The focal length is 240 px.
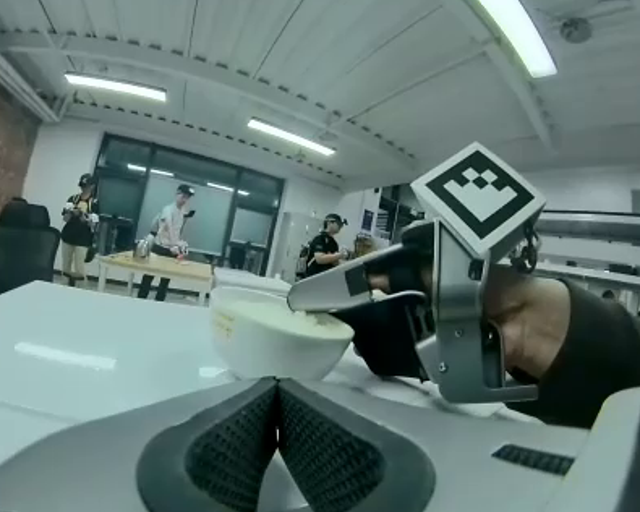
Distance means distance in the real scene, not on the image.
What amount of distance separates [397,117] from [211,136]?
3.055 m

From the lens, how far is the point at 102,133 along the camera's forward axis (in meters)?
2.826

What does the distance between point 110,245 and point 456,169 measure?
4.850 m

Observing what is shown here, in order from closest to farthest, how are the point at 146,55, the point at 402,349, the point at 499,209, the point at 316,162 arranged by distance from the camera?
the point at 499,209
the point at 402,349
the point at 146,55
the point at 316,162

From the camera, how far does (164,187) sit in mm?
3722

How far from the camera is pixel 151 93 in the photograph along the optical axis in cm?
193.9

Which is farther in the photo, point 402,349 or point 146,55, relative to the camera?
point 146,55

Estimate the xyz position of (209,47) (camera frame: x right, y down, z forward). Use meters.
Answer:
(-0.969, -2.038, 1.783)

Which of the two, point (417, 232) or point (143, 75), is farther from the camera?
point (143, 75)

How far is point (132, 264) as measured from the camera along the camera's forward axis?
63.72 inches

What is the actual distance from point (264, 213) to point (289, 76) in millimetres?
2858

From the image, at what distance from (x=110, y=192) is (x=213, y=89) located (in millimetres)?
2574

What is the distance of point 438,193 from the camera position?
153 mm

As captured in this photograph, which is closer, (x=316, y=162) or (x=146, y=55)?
(x=146, y=55)

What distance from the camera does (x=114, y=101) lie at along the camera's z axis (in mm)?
2561

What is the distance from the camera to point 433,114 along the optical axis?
8.146 feet

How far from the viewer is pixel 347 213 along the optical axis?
538.9cm

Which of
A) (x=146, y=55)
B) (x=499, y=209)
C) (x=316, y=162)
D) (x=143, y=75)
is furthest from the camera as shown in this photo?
(x=316, y=162)

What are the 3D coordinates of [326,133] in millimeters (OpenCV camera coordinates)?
(134, -1777, 3385)

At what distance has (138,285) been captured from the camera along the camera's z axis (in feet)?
11.328

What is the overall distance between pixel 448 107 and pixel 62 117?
5.471 meters

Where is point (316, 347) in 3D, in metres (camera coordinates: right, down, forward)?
(-0.001, 0.051, 0.133)

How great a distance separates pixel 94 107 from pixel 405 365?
16.498 feet
